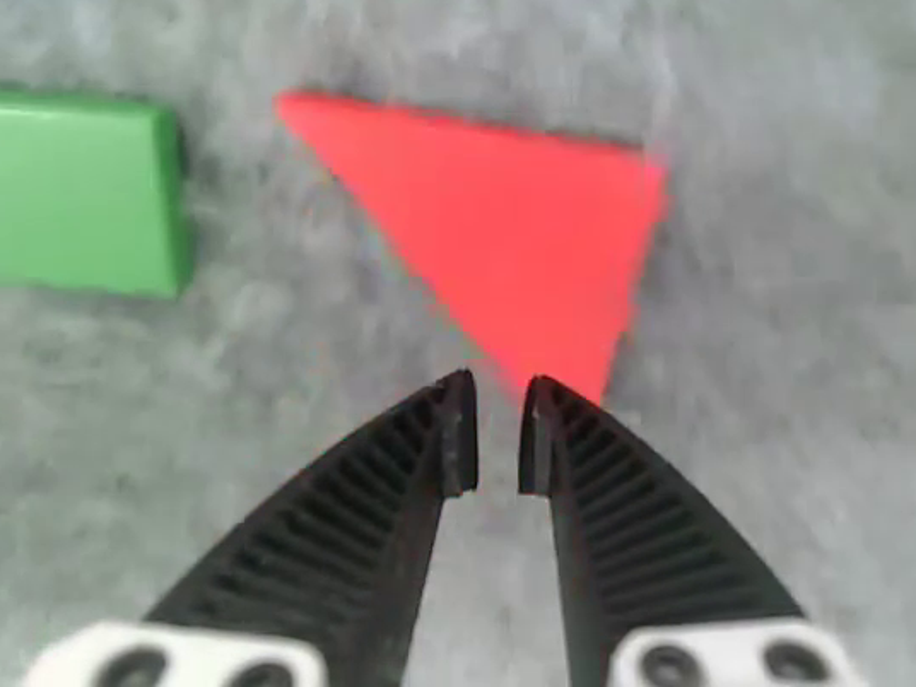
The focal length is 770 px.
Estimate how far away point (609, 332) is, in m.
0.16
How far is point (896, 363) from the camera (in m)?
0.17
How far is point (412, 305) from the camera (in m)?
0.16
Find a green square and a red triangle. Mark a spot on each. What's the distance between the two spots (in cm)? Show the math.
Green square: pixel (77, 192), depth ≈ 13.7 cm
Red triangle: pixel (518, 234), depth ≈ 15.0 cm
Difference across the image ≈ 7.8 cm
Depth difference = 15.0 - 13.7 = 1.3 cm
Straight-line distance = sqrt(difference across the image^2 + depth difference^2) = sqrt(7.8^2 + 1.3^2) = 7.9 cm
